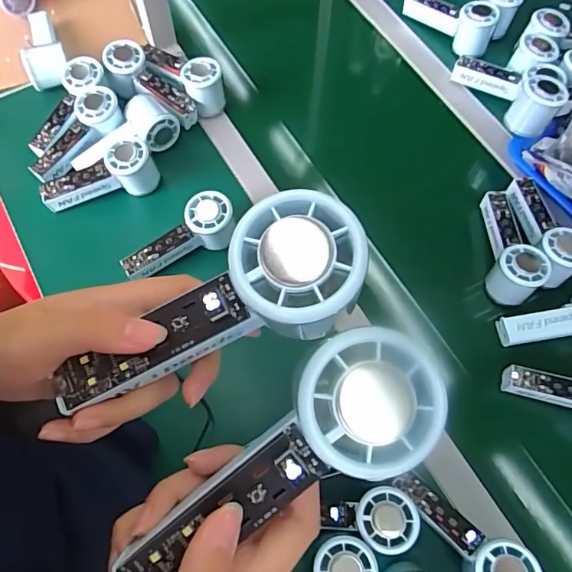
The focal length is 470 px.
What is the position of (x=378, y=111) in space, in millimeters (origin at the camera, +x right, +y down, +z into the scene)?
(203, -383, 1051)

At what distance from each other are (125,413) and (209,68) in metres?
0.570

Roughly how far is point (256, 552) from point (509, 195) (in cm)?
59.8

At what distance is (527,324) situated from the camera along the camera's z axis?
0.556m

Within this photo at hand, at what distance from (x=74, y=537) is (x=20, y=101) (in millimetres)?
660

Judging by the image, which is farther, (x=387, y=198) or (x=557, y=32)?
(x=387, y=198)

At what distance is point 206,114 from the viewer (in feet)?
2.246

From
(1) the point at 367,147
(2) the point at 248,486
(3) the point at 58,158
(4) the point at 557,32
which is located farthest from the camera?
(1) the point at 367,147

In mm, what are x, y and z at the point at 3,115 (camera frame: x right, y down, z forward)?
(-425, -256, 701)

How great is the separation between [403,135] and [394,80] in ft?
0.429

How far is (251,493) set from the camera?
7.35 inches

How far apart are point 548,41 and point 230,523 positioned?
32.06 inches

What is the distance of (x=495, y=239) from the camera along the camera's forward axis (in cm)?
60.7

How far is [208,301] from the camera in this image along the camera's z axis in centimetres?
20.2

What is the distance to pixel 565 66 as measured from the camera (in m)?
0.688

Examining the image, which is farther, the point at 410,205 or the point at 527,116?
the point at 410,205

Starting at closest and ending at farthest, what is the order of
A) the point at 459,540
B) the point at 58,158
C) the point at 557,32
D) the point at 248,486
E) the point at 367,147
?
the point at 248,486
the point at 459,540
the point at 58,158
the point at 557,32
the point at 367,147

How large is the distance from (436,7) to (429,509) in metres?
0.733

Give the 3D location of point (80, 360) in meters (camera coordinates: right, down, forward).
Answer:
(-0.094, 0.034, 0.209)

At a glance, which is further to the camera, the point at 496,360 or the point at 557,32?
the point at 557,32

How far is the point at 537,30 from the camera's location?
2.348 feet

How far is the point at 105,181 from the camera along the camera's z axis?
0.606 m

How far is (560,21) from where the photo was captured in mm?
719
